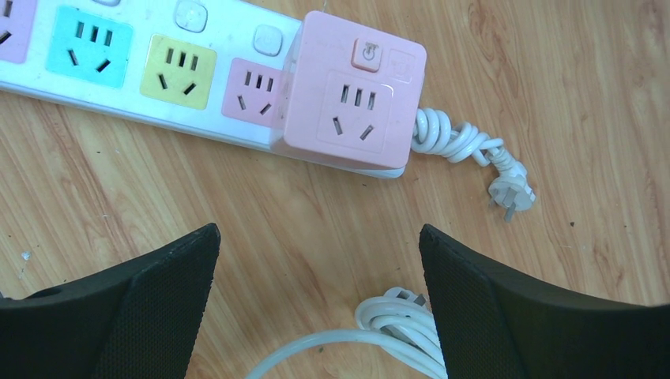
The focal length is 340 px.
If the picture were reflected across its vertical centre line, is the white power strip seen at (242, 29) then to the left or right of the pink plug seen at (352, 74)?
Right.
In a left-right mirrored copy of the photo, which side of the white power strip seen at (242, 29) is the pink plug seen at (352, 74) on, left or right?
Left.
